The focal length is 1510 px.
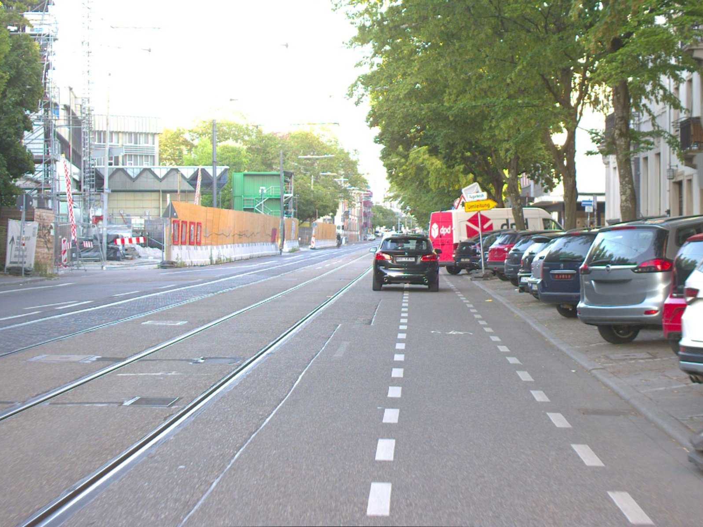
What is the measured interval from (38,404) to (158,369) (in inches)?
118

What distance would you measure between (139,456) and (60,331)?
11702 millimetres

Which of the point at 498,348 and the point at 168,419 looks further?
the point at 498,348

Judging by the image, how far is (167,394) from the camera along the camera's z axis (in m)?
13.3

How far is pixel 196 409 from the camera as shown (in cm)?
1245

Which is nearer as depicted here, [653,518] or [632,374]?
[653,518]

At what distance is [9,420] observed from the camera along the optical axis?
37.9 ft

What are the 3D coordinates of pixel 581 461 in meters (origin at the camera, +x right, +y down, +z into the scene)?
(1.53, 1.31, 10.05)

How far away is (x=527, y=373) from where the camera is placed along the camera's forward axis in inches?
634

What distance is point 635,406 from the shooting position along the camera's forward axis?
44.0 feet

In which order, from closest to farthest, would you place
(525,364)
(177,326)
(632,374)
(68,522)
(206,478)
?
(68,522)
(206,478)
(632,374)
(525,364)
(177,326)

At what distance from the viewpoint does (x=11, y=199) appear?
55297mm

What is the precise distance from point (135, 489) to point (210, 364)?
7729mm

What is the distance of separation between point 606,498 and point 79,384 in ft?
23.3

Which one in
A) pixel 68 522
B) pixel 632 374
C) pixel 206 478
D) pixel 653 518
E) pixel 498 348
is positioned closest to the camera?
pixel 68 522

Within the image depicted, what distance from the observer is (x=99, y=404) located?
12650mm

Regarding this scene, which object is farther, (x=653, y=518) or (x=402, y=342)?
(x=402, y=342)

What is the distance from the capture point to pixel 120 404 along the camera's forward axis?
495 inches

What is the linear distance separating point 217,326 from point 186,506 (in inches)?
579

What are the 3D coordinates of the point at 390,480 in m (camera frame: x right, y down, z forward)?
(0.23, 1.29, 9.02)

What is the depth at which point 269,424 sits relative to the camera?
11571 millimetres

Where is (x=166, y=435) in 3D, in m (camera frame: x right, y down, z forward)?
(-1.32, 1.22, 10.72)

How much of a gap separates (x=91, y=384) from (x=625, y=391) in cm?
512
